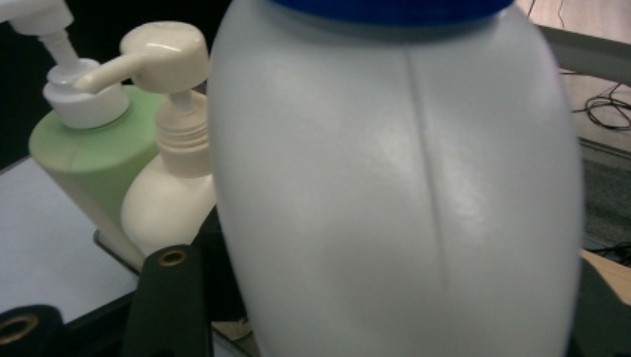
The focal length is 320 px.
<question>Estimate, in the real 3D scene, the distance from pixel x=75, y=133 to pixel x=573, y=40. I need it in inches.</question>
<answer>63.6 inches</answer>
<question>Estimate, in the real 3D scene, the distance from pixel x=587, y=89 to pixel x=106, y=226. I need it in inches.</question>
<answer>82.2 inches</answer>
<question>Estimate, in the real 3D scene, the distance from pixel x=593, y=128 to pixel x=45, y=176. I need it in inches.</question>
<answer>73.8 inches</answer>
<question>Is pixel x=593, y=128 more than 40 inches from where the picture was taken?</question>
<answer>yes</answer>
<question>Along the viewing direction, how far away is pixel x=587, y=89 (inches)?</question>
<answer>62.9 inches</answer>
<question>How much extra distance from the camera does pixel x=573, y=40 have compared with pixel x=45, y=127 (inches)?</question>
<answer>41.1 inches</answer>
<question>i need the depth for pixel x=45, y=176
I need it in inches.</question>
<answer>16.0 inches</answer>
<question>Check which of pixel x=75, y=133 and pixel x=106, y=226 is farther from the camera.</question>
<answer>pixel x=106, y=226</answer>
